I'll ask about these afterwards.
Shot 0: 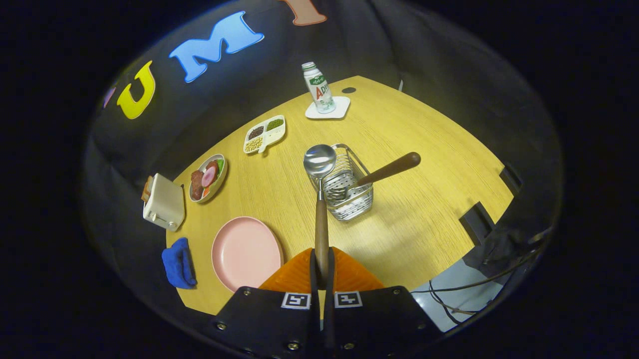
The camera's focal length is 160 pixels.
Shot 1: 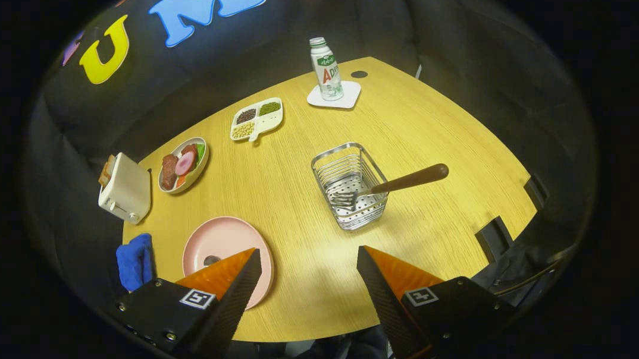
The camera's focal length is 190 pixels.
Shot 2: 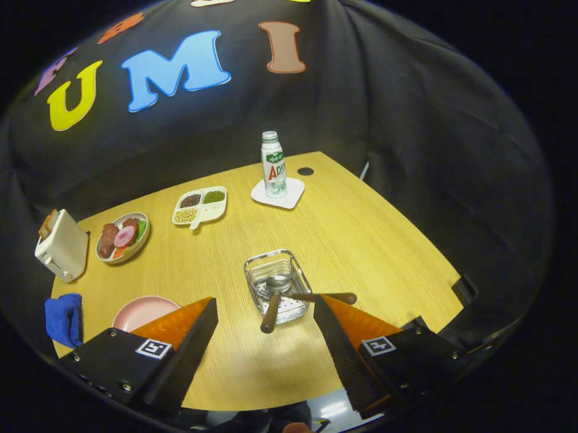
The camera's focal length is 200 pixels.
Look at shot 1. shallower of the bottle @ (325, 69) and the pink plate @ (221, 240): The pink plate
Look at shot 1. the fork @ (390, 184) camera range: 174 mm
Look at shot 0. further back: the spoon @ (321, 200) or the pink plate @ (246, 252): The pink plate
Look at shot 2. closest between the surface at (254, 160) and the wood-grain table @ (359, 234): The wood-grain table @ (359, 234)
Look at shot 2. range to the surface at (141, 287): 321 mm
